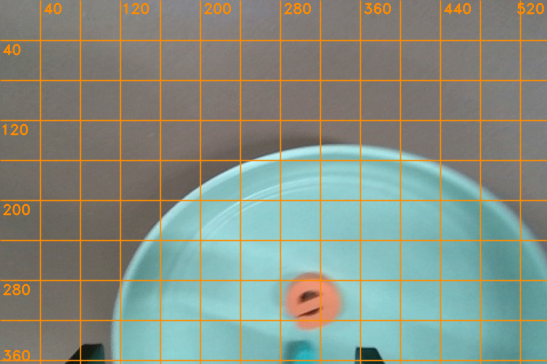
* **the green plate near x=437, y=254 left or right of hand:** right
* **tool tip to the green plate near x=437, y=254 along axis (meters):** 0.031
